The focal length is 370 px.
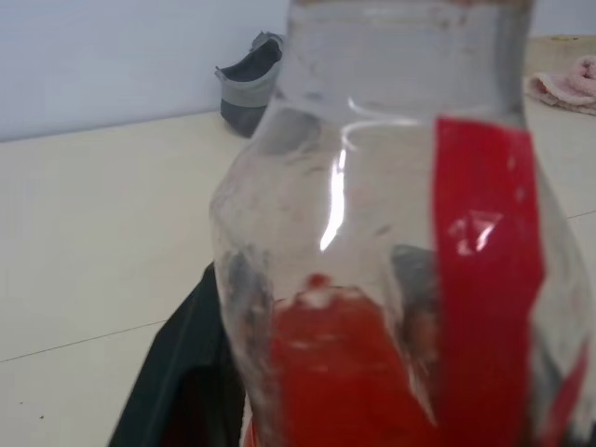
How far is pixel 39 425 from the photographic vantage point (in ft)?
0.498

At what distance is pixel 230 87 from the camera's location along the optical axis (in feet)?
1.168

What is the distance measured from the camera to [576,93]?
0.402m

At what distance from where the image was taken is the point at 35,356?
0.182 meters

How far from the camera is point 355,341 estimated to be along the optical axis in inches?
3.05

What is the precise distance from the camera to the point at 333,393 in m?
0.074

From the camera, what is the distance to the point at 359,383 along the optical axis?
75mm

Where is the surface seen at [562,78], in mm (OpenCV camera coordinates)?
(300, -167, 411)

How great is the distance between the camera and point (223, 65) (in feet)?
1.546

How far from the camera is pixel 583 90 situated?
40.0 centimetres

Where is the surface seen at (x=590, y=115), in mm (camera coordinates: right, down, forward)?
(326, -124, 403)
